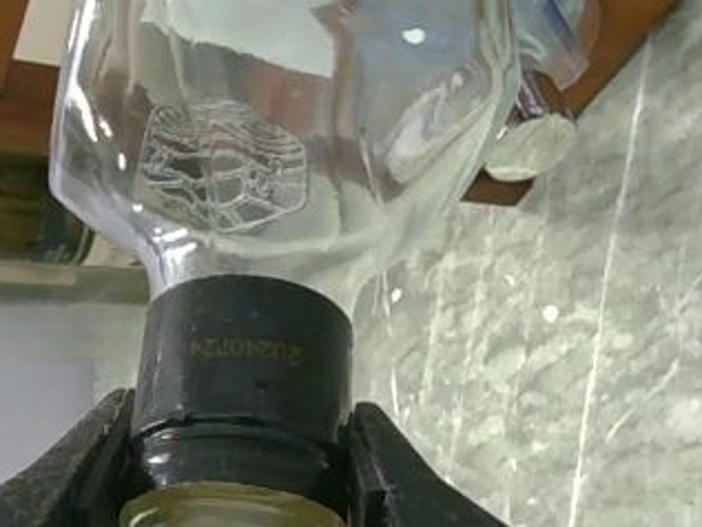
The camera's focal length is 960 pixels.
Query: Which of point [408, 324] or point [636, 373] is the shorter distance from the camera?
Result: point [636, 373]
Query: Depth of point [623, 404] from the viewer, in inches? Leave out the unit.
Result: 14.6
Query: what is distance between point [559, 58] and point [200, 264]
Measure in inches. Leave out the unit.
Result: 9.6
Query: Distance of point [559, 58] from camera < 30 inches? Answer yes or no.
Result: yes
